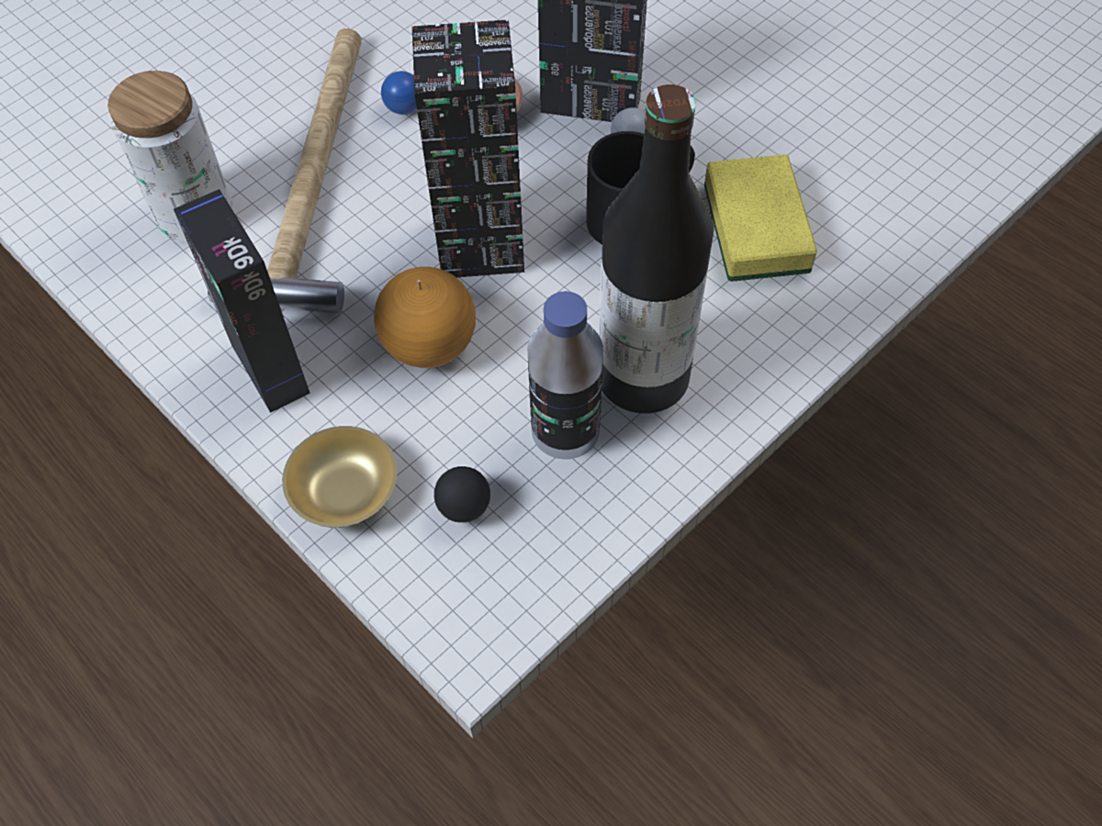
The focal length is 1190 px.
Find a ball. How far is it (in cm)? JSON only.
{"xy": [462, 494], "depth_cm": 87.3}
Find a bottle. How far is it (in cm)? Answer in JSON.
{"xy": [565, 378], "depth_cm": 83.4}
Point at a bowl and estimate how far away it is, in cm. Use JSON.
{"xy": [339, 476], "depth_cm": 92.3}
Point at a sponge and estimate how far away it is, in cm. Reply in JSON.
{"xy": [759, 217], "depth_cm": 101.8}
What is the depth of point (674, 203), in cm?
76.7
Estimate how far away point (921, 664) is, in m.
1.59
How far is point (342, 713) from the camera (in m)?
1.57
